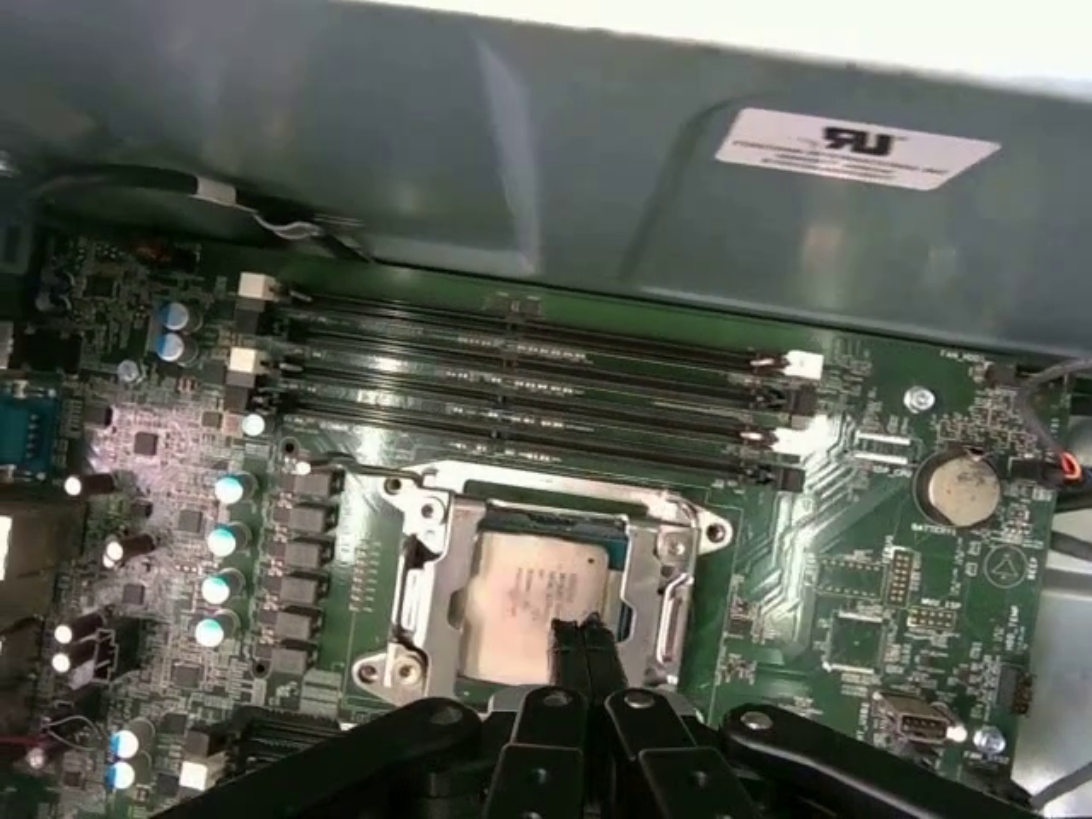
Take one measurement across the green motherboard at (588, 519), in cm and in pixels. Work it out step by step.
Real size ≈ 28.7 cm
Edge pixels: (85, 526), (1051, 513)
Size in pixels = sqrt((1051 - 85)^2 + (526 - 513)^2) = 966 px
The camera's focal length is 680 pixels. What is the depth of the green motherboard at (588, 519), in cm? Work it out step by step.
Depth = focal length * real size / size in pixels = 680 * 28.7 / 966 = 20.2 cm
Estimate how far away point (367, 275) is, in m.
0.20
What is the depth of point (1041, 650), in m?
0.21
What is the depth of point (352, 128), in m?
0.11
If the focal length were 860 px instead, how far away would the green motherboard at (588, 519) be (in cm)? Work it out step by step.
Depth = focal length * real size / size in pixels = 860 * 28.7 / 966 = 25.6 cm
